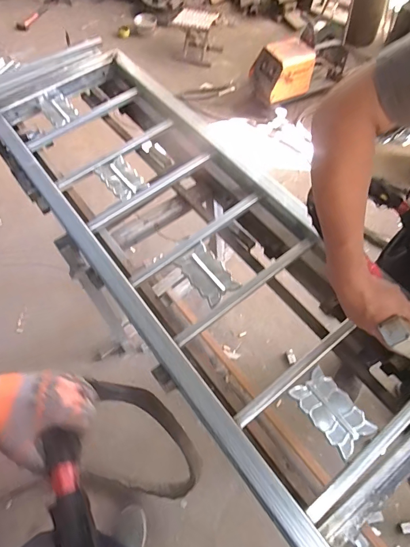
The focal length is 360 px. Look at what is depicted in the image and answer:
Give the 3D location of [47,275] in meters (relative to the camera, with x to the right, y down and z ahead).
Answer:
(-0.834, 0.011, 1.923)

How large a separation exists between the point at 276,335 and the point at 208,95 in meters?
1.86

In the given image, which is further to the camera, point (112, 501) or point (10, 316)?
point (10, 316)

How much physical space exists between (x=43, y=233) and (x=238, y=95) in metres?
1.58

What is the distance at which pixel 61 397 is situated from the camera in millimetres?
427

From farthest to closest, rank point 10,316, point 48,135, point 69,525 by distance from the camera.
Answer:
1. point 10,316
2. point 48,135
3. point 69,525

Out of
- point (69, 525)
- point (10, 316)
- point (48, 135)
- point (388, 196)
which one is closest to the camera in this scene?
point (69, 525)

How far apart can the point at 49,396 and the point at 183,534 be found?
44.32 inches

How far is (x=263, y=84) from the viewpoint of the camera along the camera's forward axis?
7.721 ft

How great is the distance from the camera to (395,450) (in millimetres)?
611

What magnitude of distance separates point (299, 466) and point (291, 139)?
192.6 centimetres

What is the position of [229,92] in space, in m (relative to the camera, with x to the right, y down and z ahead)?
(0.168, -1.246, 2.500)

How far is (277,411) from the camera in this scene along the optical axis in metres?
1.45

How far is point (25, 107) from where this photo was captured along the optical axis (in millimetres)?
1091

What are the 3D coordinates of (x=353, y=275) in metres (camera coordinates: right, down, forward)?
(0.204, 0.003, 0.499)

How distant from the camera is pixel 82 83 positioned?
1167mm

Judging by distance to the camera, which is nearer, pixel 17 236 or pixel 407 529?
pixel 407 529

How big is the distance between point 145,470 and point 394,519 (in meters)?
0.89

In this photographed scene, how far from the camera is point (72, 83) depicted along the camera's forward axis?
1.14 meters

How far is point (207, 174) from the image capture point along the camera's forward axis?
95.2 centimetres

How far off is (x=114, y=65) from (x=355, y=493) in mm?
1305

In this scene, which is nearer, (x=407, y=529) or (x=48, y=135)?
(x=48, y=135)

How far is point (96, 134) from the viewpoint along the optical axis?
1156mm
